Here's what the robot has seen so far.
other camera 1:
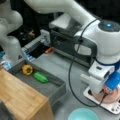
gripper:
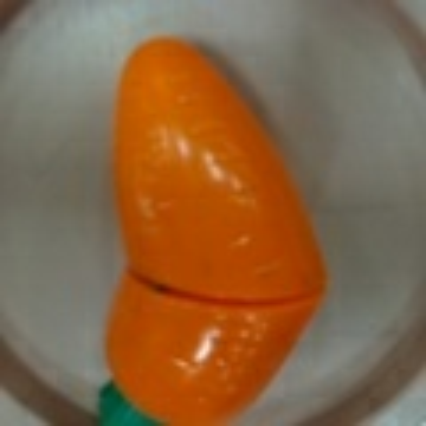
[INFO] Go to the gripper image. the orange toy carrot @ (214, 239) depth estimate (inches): 3.3
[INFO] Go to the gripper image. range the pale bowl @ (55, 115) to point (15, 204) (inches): 0.9
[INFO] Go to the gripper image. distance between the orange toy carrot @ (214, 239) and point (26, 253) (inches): 2.2
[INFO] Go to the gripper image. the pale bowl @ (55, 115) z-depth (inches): 4.3
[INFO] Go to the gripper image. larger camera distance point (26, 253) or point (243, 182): point (26, 253)
